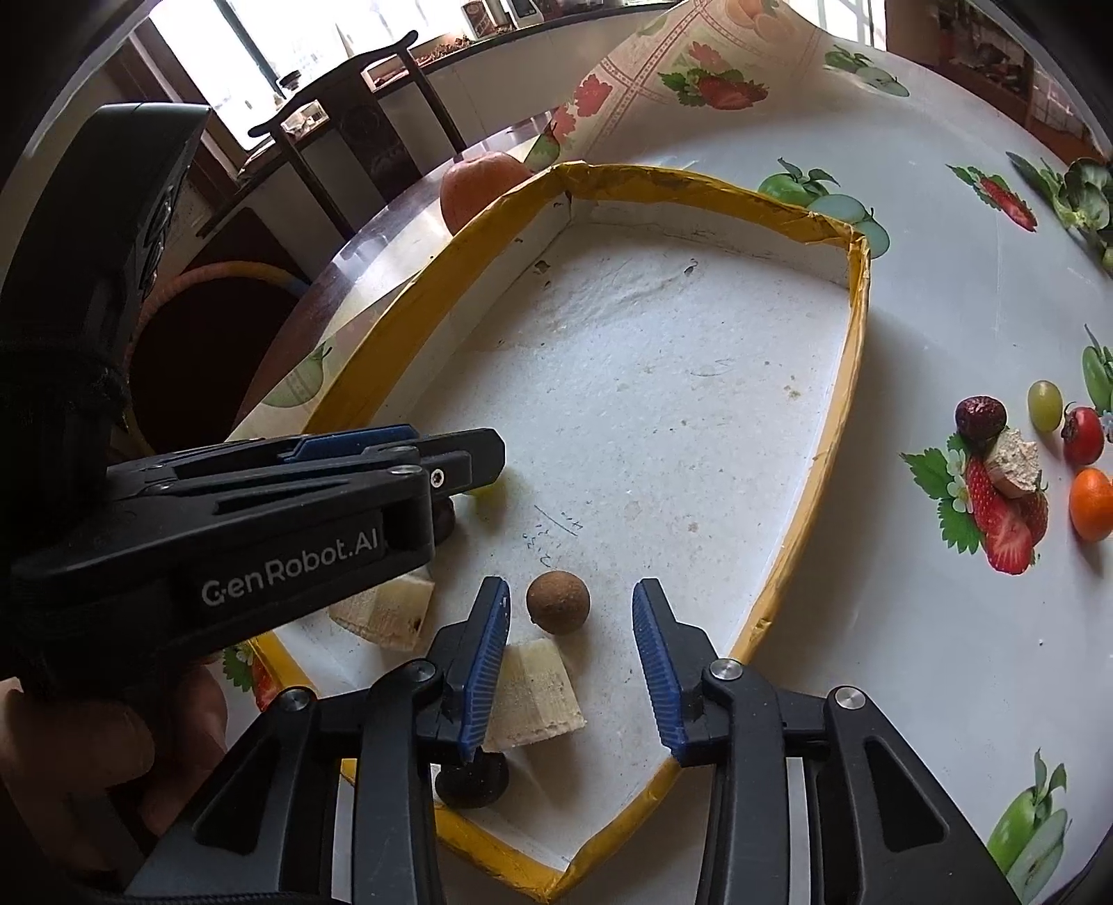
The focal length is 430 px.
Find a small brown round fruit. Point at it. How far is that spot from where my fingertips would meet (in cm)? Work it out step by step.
Where the fingertips would meet: pixel (571, 596), depth ≈ 12.9 cm
Small brown round fruit: pixel (558, 601), depth ≈ 13.2 cm
Forward = object depth − fingertip depth = 13.2 − 12.9 = 0.3 cm
Right of the fingertips ≈ -0.4 cm
Down from the fingertips ≈ 0.3 cm
Total distance = √(forward² + right² + down²) = √(0.3² + (-0.4)² + 0.3²) = 0.6 cm
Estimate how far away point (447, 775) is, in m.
0.111
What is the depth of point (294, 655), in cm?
14.3
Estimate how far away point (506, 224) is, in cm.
20.6
